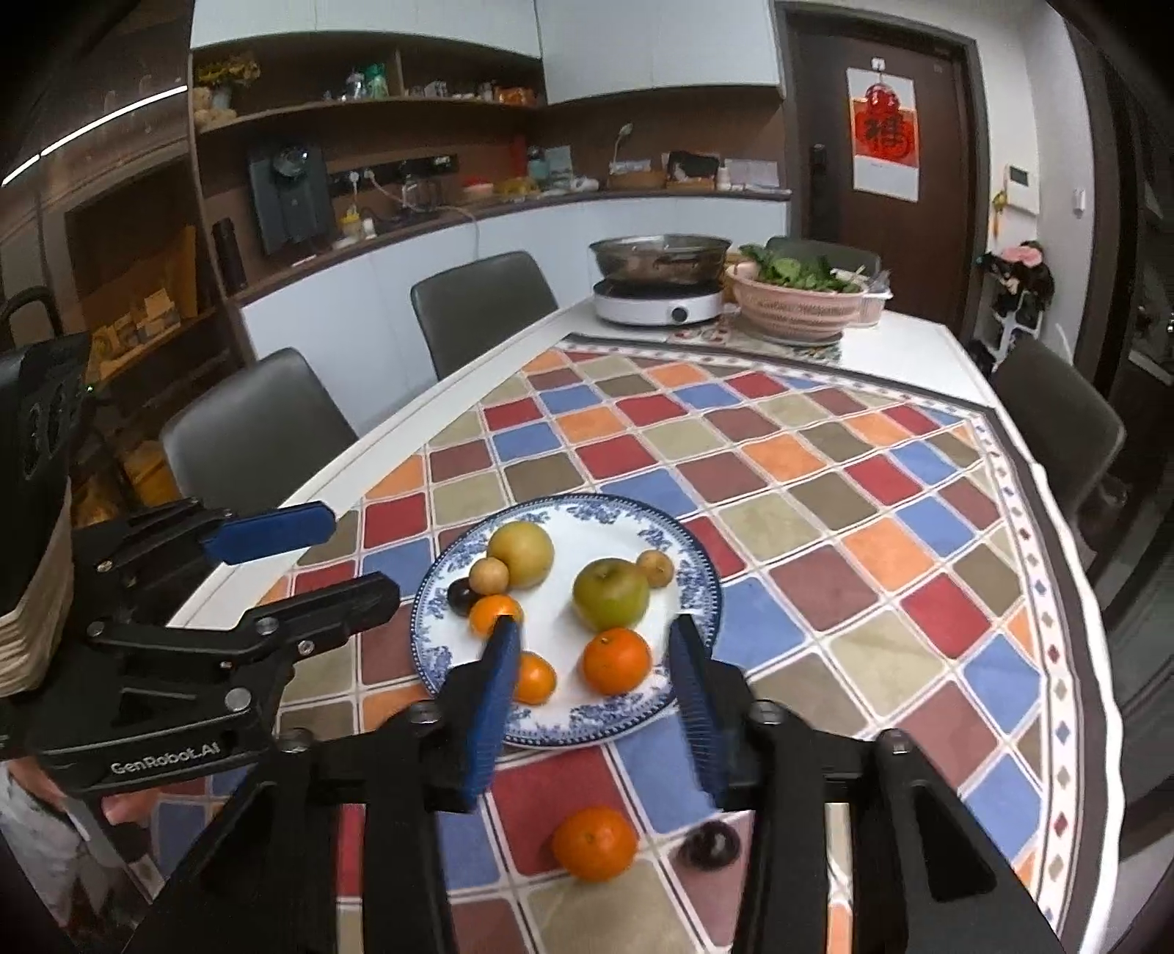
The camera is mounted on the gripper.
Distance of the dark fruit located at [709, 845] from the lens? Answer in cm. It's 16.5cm away.
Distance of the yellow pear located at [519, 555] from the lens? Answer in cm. It's 30.5cm away.
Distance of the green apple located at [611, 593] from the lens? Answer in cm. It's 26.7cm away.
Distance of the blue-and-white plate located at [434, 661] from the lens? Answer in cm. It's 27.3cm away.
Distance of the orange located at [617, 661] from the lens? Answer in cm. It's 24.0cm away.
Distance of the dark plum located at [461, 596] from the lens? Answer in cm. It's 30.0cm away.
